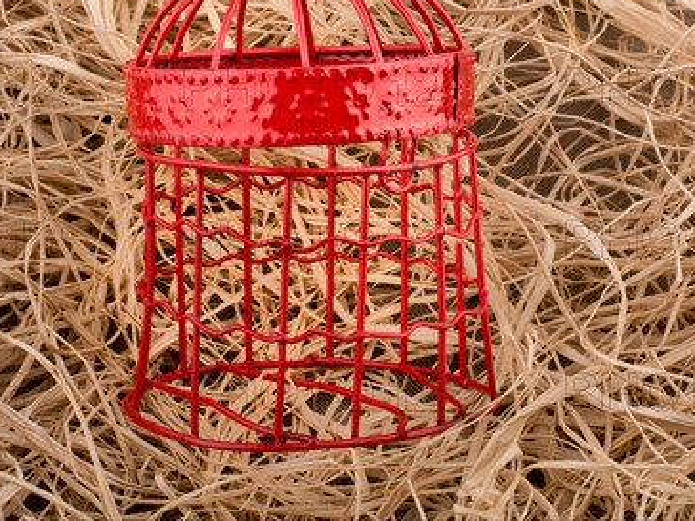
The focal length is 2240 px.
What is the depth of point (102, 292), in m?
0.607
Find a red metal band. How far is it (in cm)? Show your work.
Position in the image: (300, 100)
Edges: (128, 107), (472, 92)
Apparent span = sqrt((472 - 128)^2 + (107 - 92)^2) = 344 px
Actual span ≈ 7.7 cm
Depth = focal length * actual span / apparent span = 2240 * 7.7 / 344 = 50.1 cm
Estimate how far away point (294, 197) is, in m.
0.629
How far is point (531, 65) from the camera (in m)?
0.659
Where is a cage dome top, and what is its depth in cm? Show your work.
Position in the image: (308, 65)
Edges: (125, 69), (468, 50)
Apparent span = sqrt((468 - 125)^2 + (69 - 50)^2) = 344 px
Actual span ≈ 7.9 cm
Depth = focal length * actual span / apparent span = 2240 * 7.9 / 344 = 51.4 cm
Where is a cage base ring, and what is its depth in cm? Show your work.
Position in the image: (302, 439)
Edges: (123, 405), (493, 401)
Apparent span = sqrt((493 - 123)^2 + (405 - 401)^2) = 370 px
Actual span ≈ 9.0 cm
Depth = focal length * actual span / apparent span = 2240 * 9.0 / 370 = 54.5 cm
